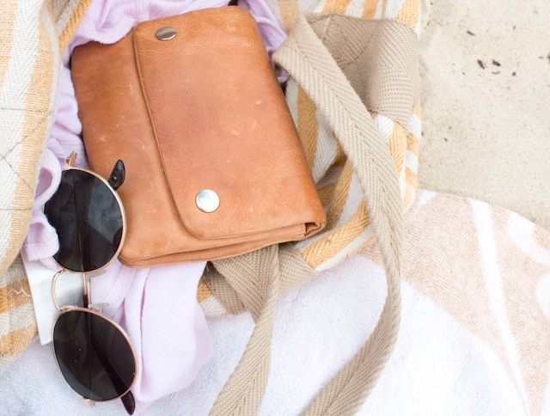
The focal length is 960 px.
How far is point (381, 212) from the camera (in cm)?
51.2
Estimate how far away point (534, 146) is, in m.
0.679
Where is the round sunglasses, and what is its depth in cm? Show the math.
Position in the image: (90, 255)
Edges: (75, 155), (98, 400)
Size in the image = sqrt((98 - 75)^2 + (400 - 155)^2) = 246 px
Physical size: about 13.7 cm
Distance = focal length * physical size / size in the image = 960 * 13.7 / 246 = 53.5 cm
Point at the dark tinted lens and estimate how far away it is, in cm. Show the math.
Position in the image: (84, 221)
Edges: (76, 169), (91, 270)
Size in the image = sqrt((91 - 76)^2 + (270 - 169)^2) = 102 px
Physical size: about 5.6 cm
Distance = focal length * physical size / size in the image = 960 * 5.6 / 102 = 52.7 cm
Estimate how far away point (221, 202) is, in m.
0.520
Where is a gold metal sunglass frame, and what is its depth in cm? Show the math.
Position in the image: (87, 286)
Edges: (74, 152), (105, 400)
Size in the image = sqrt((105 - 74)^2 + (400 - 152)^2) = 250 px
Physical size: about 13.9 cm
Distance = focal length * physical size / size in the image = 960 * 13.9 / 250 = 53.4 cm
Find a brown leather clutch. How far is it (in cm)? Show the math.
Position in the image: (195, 138)
Edges: (133, 30), (257, 247)
Size in the image = sqrt((257 - 133)^2 + (247 - 30)^2) = 250 px
Physical size: about 13.9 cm
Distance = focal length * physical size / size in the image = 960 * 13.9 / 250 = 53.4 cm
